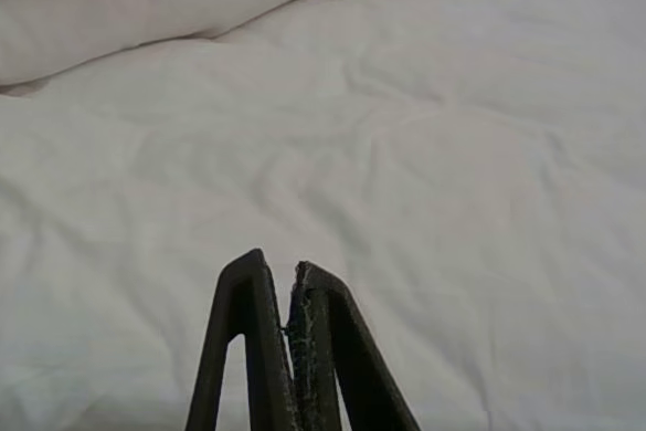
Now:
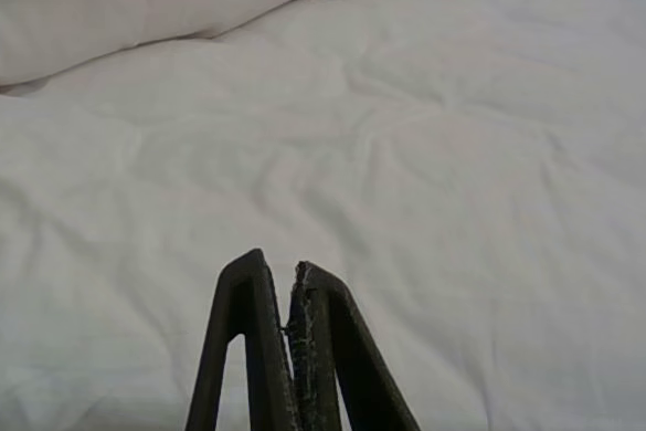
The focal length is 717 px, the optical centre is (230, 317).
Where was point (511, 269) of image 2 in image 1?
[510, 268]
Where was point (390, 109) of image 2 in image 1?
[389, 110]
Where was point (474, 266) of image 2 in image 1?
[473, 266]
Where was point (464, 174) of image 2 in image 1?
[463, 173]
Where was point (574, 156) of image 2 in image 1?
[573, 156]
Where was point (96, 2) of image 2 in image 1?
[96, 3]
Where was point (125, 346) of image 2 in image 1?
[125, 345]
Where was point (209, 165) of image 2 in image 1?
[209, 164]
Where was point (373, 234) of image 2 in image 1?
[373, 234]
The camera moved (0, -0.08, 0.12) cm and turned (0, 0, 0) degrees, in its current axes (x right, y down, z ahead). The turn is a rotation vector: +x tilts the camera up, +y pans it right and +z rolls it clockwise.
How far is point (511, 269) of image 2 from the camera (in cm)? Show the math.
In image 1: (510, 268)
Lens distortion: small
Corrected for the turn = (510, 268) rotated by (0, 0, 0) degrees = (510, 268)
Parallax in x = 510 - 511 = -1 px, too small to triangulate
Depth by eye ≈ 39.3 cm
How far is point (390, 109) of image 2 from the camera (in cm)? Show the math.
In image 1: (389, 110)
Lens distortion: small
Corrected for the turn = (389, 110) rotated by (0, 0, 0) degrees = (389, 110)
Parallax in x = 389 - 390 = -1 px, too small to triangulate
Depth by eye ≈ 52.8 cm
